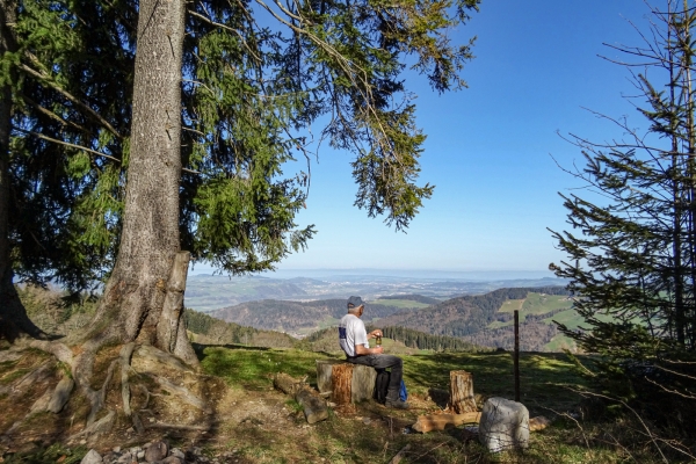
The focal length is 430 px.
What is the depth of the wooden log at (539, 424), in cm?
582.0
